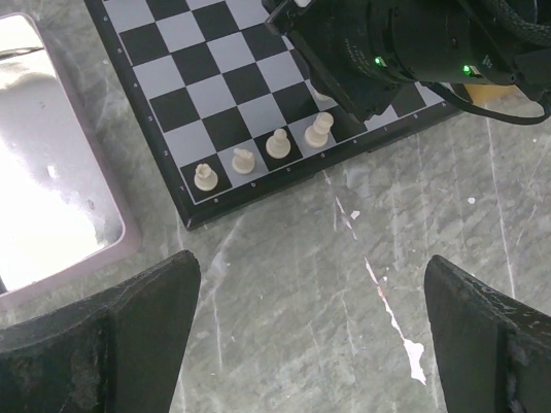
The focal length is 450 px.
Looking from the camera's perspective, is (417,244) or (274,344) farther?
(417,244)

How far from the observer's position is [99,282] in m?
0.356

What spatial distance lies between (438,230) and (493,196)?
67 mm

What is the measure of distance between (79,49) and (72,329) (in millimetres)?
371

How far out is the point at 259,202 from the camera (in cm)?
37.9

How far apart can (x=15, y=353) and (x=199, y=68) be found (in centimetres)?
34.5

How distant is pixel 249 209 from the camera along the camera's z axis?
377 mm

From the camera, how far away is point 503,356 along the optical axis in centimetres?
7.8

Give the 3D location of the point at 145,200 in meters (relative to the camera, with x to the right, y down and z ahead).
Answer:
(-0.103, -0.005, 0.373)

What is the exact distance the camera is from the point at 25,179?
1.209ft

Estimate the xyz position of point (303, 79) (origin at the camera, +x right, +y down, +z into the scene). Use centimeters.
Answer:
(2.5, -11.1, 39.0)

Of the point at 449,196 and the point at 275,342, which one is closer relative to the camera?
the point at 275,342

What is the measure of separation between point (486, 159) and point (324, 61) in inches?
9.04

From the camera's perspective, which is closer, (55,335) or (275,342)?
(55,335)

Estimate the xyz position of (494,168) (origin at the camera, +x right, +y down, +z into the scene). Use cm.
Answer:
(20.9, -3.6, 40.2)

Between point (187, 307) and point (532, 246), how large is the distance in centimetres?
36.2

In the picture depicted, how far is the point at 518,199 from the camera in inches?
15.62

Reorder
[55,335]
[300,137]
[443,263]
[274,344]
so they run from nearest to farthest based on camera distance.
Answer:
1. [55,335]
2. [443,263]
3. [274,344]
4. [300,137]

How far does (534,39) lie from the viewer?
14.1 centimetres

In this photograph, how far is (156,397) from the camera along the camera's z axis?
11.7 centimetres

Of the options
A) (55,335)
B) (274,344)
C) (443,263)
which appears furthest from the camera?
(274,344)

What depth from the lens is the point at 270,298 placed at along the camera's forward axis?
0.361 metres

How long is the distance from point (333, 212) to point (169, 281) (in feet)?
0.880
